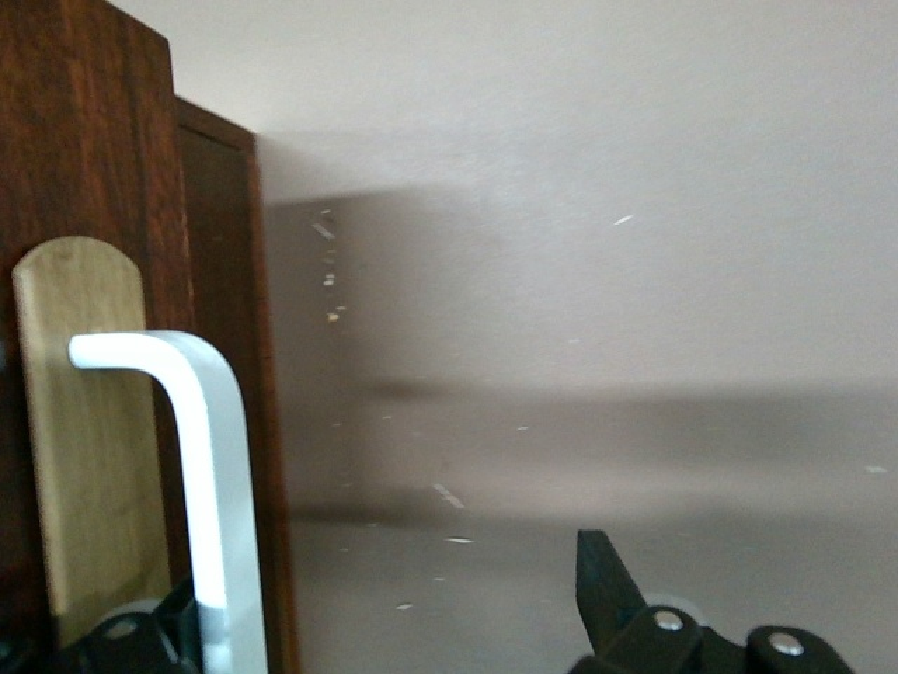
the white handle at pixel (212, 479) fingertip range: 0.076 m
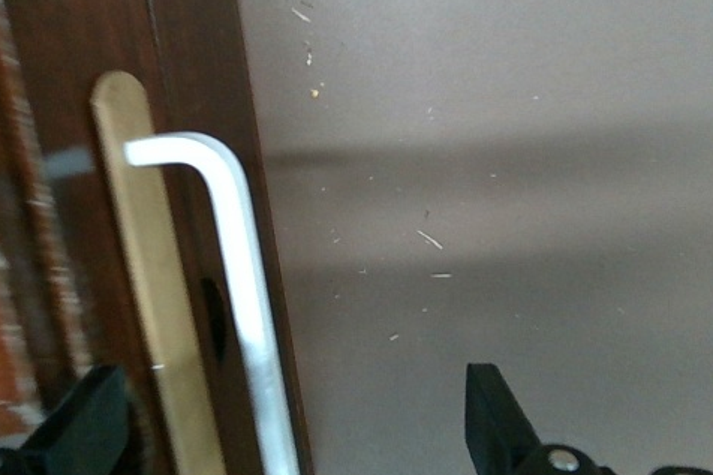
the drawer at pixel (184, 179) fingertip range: 0.088 m
